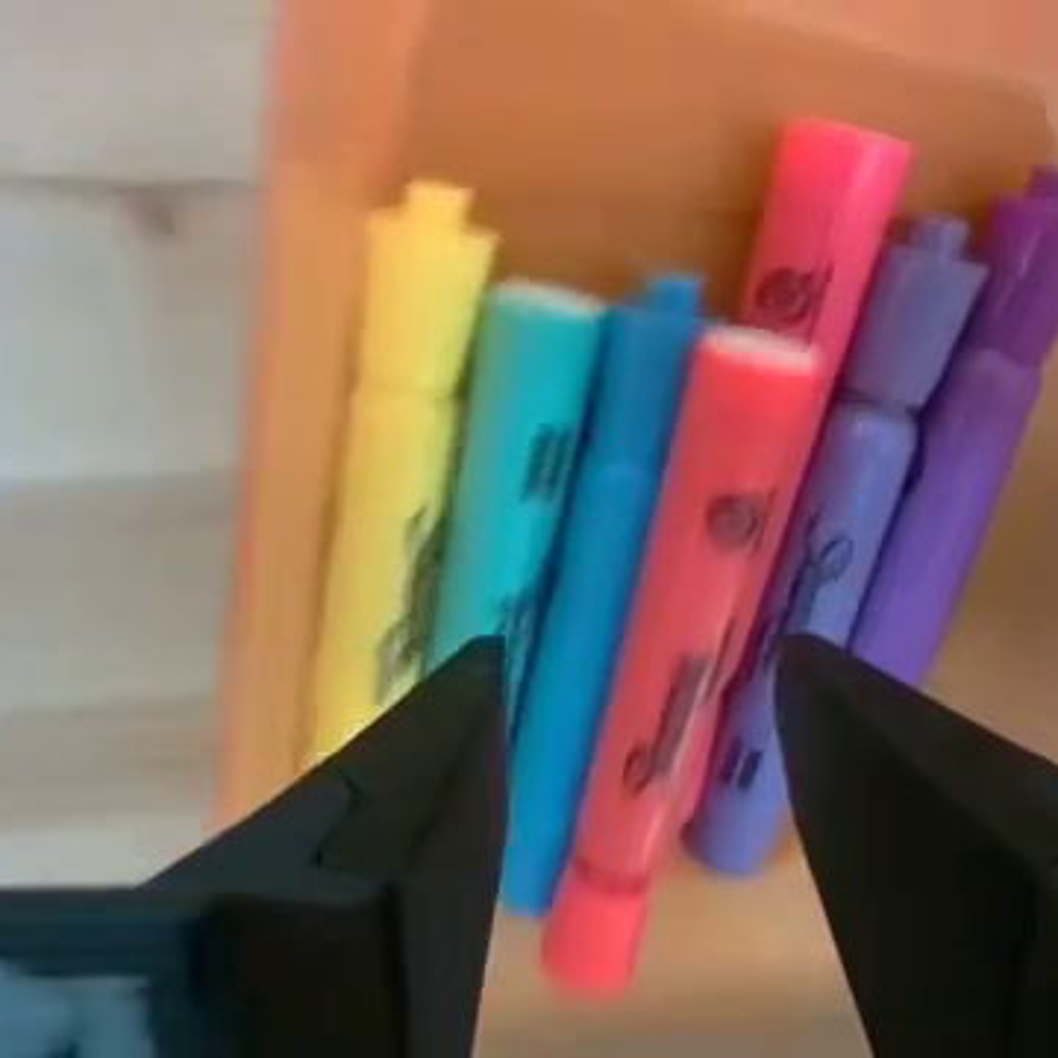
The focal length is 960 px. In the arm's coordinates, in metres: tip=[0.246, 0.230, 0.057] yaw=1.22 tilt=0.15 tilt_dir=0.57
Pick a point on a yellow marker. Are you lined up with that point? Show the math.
Yellow marker: at (430, 251)
Where the gripper would land: (608, 527)
Error right in the image ≈ -0.025 m
Error up in the image ≈ 0.041 m
Image right, in the arm's axes = (cos(yaw), sin(yaw)) = (cos(1.22), sin(1.22)) = (0.344, 0.939)
Image up, in the arm's axes = (-sin(yaw), cos(yaw)) = (-0.939, 0.344)
Move = error right × image right + error up × image up = -0.025 × (0.344, 0.939) + 0.041 × (-0.939, 0.344) = (-0.047, -0.009) m
Goal = tip + move = (0.246, 0.230) + (-0.047, -0.009) = (0.199, 0.221) m
Distance to move = √((-0.047)² + (-0.009)²) = 0.048 m
Lined up (within 0.02 m)? 0.048 ≥ 0.02, so no
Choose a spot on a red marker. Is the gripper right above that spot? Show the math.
Red marker: at (747, 401)
Where the gripper would land: (608, 527)
Error right in the image ≈ 0.017 m
Error up in the image ≈ 0.022 m
Image right, in the arm's axes = (cos(yaw), sin(yaw)) = (cos(1.22), sin(1.22)) = (0.344, 0.939)
Image up, in the arm's axes = (-sin(yaw), cos(yaw)) = (-0.939, 0.344)
Move = error right × image right + error up × image up = 0.017 × (0.344, 0.939) + 0.022 × (-0.939, 0.344) = (-0.015, 0.024) m
Goal = tip + move = (0.246, 0.230) + (-0.015, 0.024) = (0.231, 0.254) m
Distance to move = √((-0.015)² + 0.024²) = 0.028 m
Lined up (within 0.02 m)? 0.028 ≥ 0.02, so no
